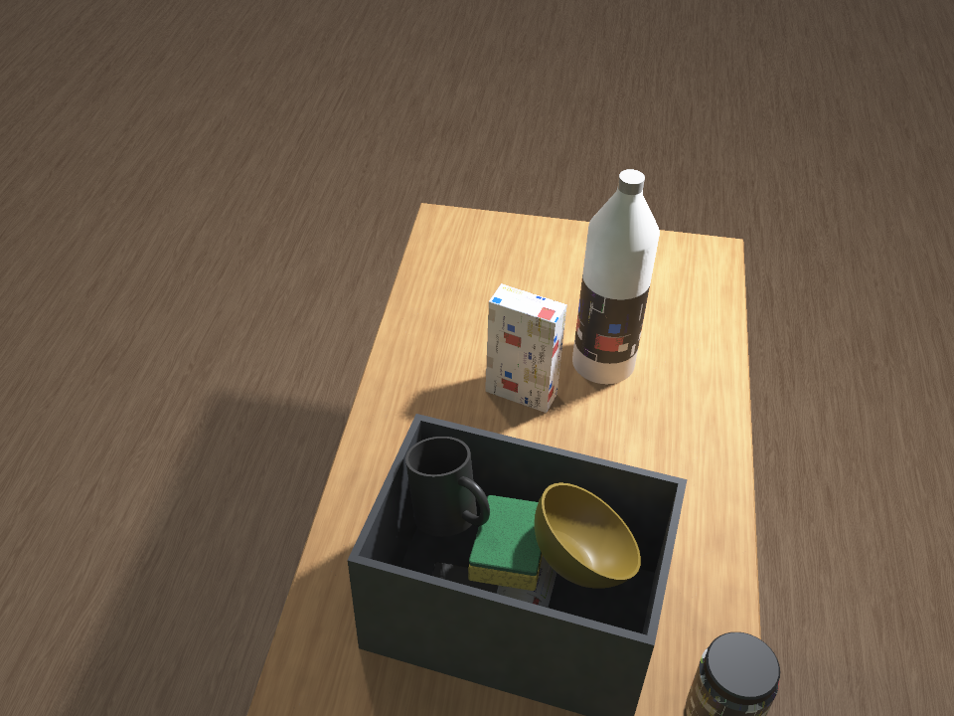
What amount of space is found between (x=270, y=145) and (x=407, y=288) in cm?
181.3

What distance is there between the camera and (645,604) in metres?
1.131

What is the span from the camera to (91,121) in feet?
10.571

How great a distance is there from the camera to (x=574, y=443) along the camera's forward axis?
4.269 ft

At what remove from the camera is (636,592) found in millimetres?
1142

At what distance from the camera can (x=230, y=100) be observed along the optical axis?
3.328 meters

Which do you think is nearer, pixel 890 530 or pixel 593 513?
pixel 593 513

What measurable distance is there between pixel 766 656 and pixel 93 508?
161.3 cm

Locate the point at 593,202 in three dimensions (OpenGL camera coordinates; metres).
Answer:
(0.346, 0.461, -2.966)

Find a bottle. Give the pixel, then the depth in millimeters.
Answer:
(615, 283), 1250 millimeters

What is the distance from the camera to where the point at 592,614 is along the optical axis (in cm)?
112.1

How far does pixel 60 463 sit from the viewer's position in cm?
223.2

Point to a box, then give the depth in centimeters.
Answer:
(524, 347), 127.3 centimeters

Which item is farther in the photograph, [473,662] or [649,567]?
[649,567]

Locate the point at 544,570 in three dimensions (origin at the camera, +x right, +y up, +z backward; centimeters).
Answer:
(7.0, -22.2, -104.7)

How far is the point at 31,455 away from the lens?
7.371ft

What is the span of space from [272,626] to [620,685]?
1138mm

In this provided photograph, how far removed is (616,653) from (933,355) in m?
1.915

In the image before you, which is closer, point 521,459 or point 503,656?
point 503,656
